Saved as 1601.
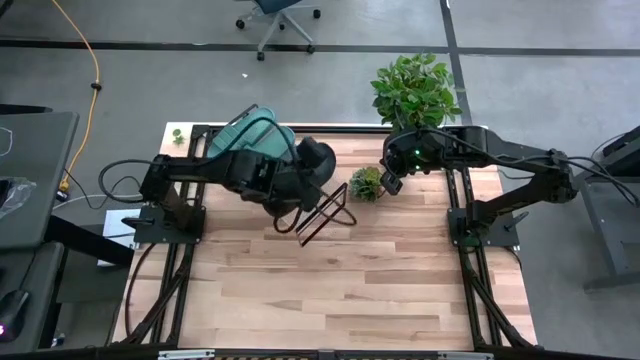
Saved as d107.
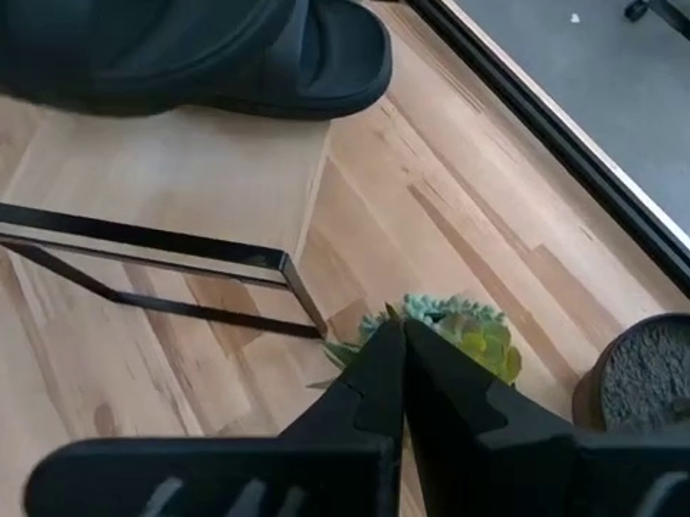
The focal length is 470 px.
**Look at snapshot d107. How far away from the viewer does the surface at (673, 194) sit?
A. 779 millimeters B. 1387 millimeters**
B. 1387 millimeters

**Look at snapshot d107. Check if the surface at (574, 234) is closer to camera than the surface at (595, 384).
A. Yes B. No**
B. No

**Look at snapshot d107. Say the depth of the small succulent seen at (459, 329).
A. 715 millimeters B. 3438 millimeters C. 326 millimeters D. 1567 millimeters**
C. 326 millimeters

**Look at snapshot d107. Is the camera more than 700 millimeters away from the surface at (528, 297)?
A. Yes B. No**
B. No

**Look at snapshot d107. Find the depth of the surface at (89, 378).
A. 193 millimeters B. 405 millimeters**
B. 405 millimeters

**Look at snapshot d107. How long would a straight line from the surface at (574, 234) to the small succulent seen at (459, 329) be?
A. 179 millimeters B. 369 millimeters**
A. 179 millimeters

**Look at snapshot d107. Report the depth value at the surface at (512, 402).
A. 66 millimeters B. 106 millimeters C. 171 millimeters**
A. 66 millimeters

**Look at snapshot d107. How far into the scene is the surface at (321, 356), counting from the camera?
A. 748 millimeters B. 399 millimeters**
B. 399 millimeters

